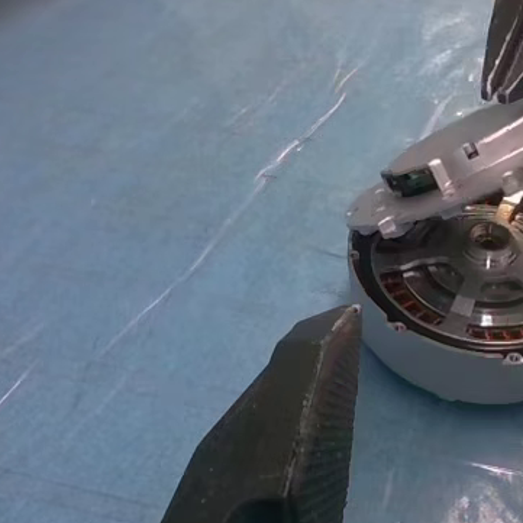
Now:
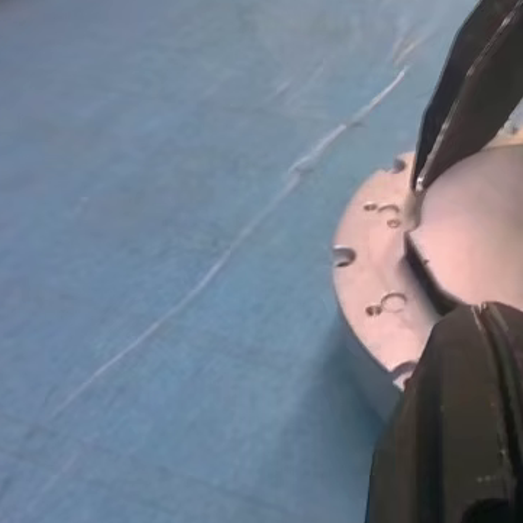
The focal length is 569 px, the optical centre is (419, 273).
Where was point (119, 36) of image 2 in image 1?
[93, 65]
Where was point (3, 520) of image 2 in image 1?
[80, 419]
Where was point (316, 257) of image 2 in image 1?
[286, 240]
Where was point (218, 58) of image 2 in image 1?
[185, 85]
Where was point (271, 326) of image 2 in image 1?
[257, 288]
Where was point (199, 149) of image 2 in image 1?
[181, 161]
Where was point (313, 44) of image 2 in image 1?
[265, 73]
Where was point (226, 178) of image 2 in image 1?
[207, 183]
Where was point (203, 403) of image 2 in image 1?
[213, 340]
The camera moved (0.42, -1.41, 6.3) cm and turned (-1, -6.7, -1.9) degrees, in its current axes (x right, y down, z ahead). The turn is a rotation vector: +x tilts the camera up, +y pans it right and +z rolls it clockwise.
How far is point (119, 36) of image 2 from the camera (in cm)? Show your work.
In image 1: (93, 65)
Lens distortion: too large to triangulate
Depth by eye ≈ 28.7 cm
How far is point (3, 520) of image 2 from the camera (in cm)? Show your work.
In image 1: (80, 419)
Lens distortion: too large to triangulate
Depth by eye ≈ 11.7 cm
